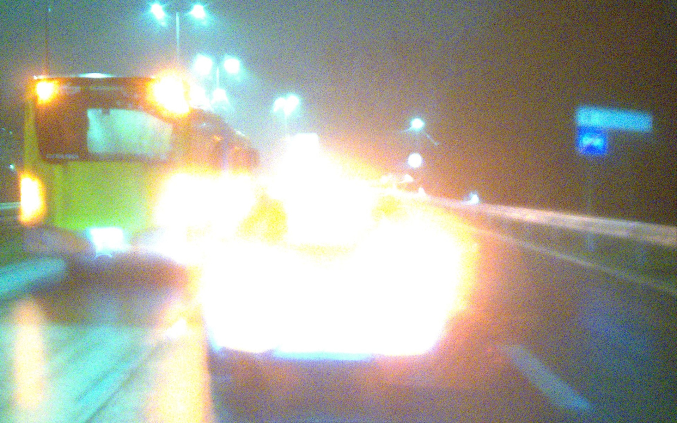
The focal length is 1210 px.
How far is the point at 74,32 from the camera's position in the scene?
30541mm

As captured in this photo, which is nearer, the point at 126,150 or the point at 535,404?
the point at 535,404

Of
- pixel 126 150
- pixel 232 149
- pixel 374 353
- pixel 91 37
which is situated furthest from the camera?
pixel 91 37

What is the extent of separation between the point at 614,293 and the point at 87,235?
561 inches

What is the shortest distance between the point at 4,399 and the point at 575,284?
21051 millimetres

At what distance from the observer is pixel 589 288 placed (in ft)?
91.7

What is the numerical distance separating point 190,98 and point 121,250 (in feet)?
8.10

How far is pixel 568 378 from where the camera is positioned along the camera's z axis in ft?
32.1

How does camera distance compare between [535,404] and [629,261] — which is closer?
[535,404]

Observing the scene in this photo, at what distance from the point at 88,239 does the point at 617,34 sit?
14629 millimetres

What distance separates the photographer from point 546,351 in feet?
37.2

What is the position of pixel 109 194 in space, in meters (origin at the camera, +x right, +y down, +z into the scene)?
(-3.36, -0.19, 17.92)

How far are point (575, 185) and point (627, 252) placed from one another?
3354 mm

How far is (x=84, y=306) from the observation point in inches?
708

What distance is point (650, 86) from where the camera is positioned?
2763 centimetres

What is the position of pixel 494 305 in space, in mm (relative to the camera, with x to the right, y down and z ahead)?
(2042, 1260, 15582)

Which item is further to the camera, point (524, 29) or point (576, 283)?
point (524, 29)

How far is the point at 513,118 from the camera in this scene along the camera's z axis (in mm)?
28017

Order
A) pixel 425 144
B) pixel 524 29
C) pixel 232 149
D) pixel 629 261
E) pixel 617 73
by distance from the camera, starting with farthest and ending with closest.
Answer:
pixel 425 144 > pixel 524 29 > pixel 617 73 > pixel 232 149 > pixel 629 261

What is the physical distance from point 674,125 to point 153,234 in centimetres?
1440

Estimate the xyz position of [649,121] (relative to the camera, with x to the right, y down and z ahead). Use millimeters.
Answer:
(7197, -1954, 27783)

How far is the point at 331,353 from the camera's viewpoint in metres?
8.15

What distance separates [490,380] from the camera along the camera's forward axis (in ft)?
31.7
